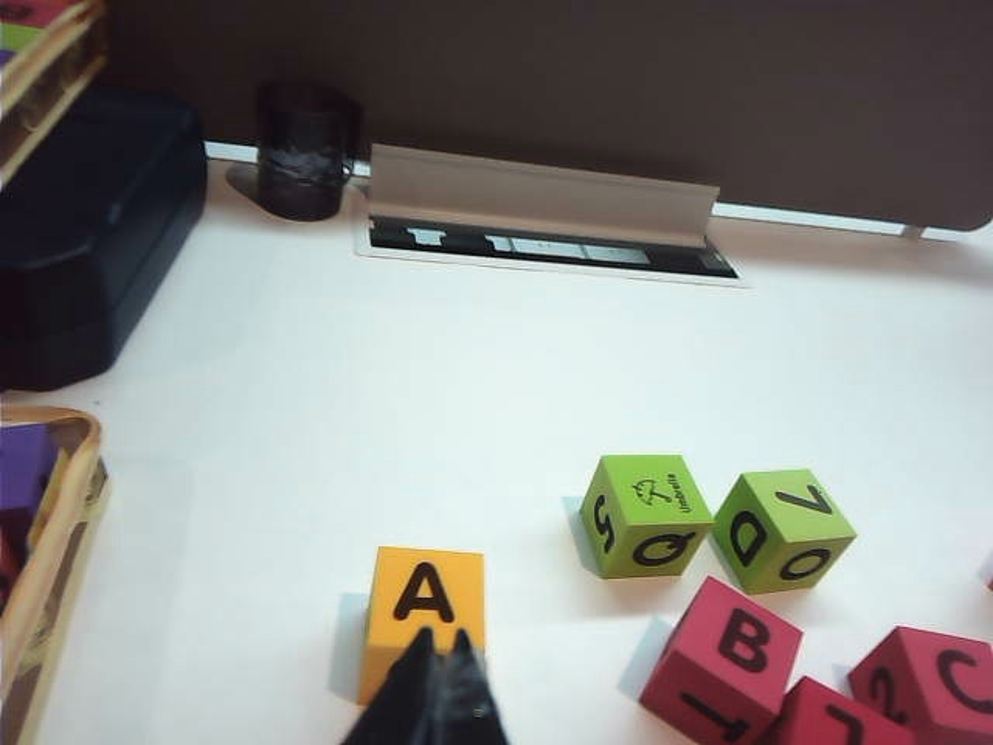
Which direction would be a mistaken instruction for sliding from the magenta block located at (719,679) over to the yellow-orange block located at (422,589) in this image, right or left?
right
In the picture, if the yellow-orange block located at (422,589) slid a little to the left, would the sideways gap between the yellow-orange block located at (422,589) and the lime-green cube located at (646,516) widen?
yes
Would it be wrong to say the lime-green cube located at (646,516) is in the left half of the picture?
yes
